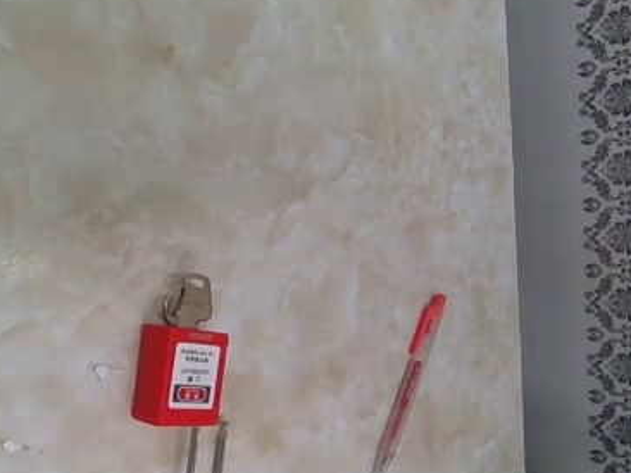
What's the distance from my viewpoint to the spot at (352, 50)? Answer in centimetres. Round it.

45 centimetres

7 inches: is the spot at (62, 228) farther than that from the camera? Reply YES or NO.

YES

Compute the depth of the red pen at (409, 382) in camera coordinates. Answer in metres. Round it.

0.49 metres

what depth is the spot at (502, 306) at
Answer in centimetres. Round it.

61 centimetres

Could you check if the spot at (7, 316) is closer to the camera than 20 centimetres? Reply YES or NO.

NO

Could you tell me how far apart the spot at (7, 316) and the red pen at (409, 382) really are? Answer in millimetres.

307 millimetres

